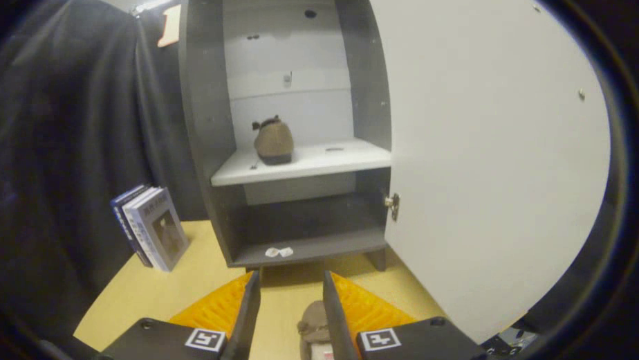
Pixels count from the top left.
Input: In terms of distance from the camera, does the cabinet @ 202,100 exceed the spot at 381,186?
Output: No.
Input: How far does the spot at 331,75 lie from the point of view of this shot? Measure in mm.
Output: 577 mm, roughly.
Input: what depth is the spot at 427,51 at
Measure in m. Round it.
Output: It's 0.23 m away.
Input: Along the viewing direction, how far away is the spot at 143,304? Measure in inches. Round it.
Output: About 14 in from the camera.
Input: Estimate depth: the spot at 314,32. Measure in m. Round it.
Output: The spot at 314,32 sits about 0.52 m away.
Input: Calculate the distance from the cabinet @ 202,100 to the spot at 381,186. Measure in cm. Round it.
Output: 40 cm or so.
